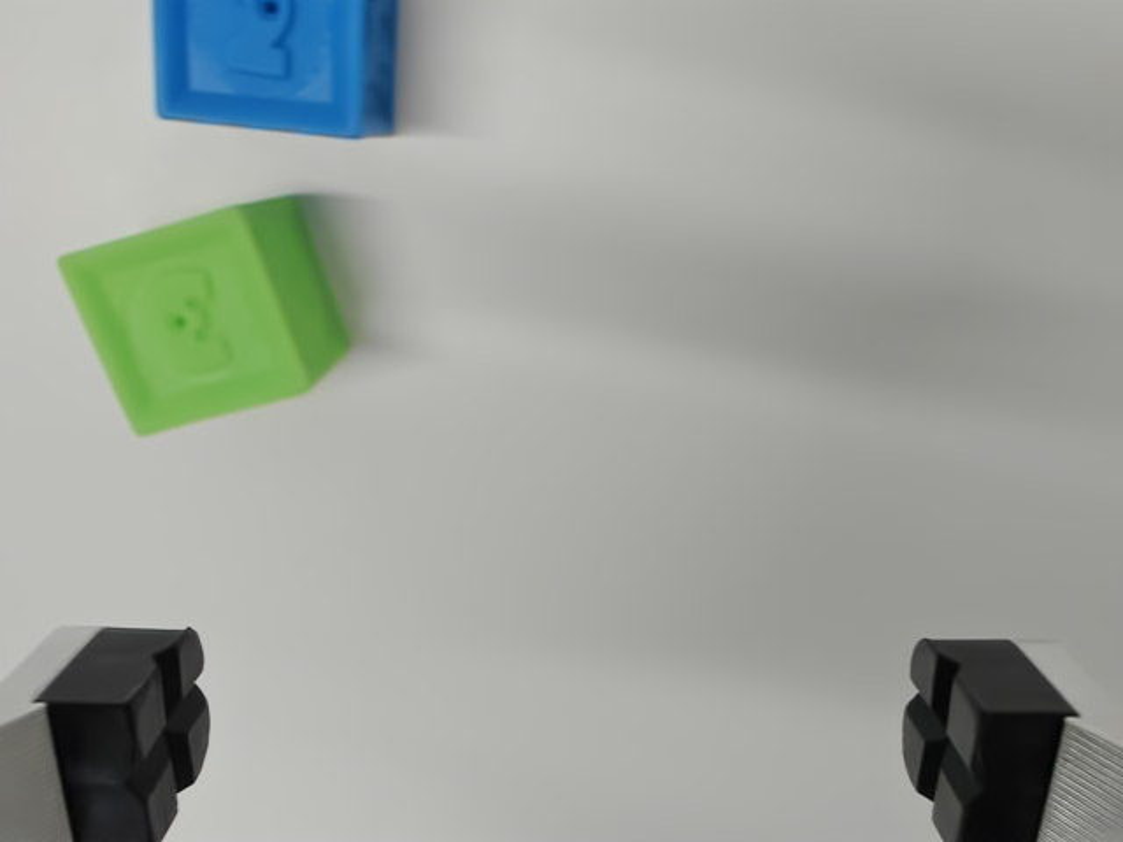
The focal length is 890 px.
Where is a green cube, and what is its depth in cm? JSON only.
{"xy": [207, 311], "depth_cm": 25.3}
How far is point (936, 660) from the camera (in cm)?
10.3
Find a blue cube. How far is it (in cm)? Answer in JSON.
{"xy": [286, 65], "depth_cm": 23.3}
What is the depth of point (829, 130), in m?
0.283
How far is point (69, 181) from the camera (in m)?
0.290
